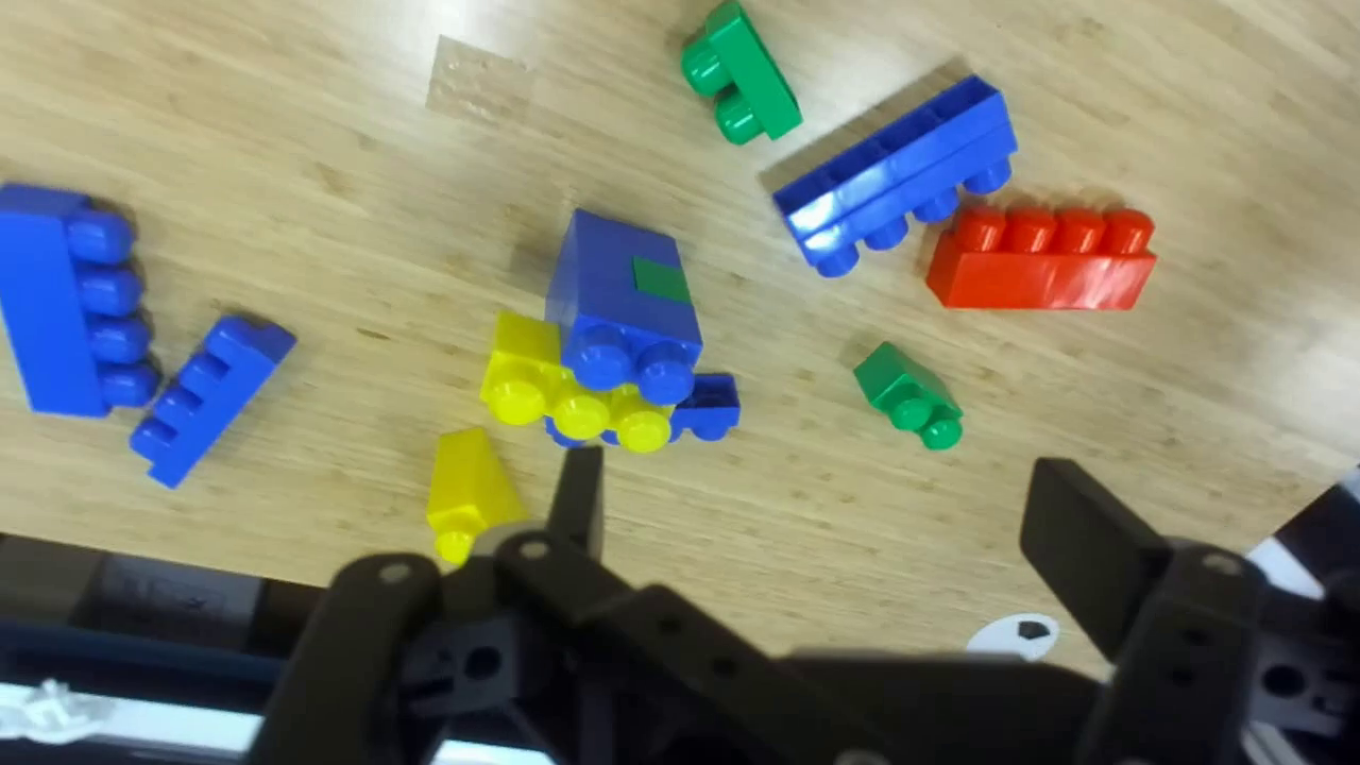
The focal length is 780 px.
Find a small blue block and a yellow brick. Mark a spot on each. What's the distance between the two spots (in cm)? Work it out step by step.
Small blue block: pixel (706, 415), depth ≈ 50.4 cm
Yellow brick: pixel (474, 500), depth ≈ 47.2 cm
Offset in the image plane ≈ 15.0 cm
Depth offset = 50.4 − 47.2 = 3.2 cm
Total distance = √(offset in the image plane² + depth offset²) = √(15.0² + 3.2²) = 15.3 cm
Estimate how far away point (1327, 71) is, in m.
0.449
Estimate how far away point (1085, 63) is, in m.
0.431
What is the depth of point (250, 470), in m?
0.528
